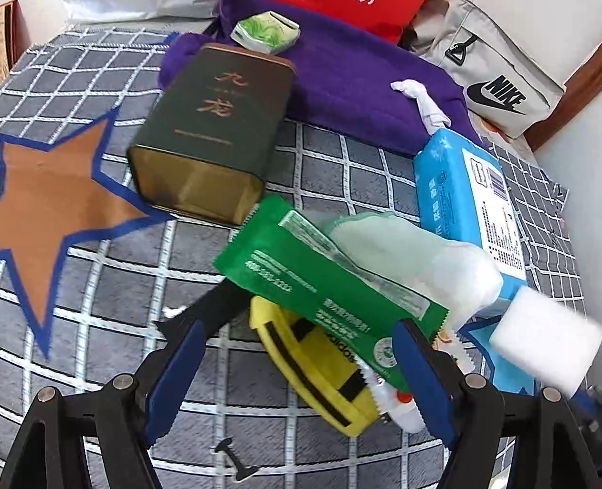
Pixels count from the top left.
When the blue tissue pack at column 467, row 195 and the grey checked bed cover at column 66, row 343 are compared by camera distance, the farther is the blue tissue pack.
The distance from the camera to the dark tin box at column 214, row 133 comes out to 142 mm.
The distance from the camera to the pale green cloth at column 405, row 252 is 181 mm.
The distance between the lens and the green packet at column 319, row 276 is 152 mm.
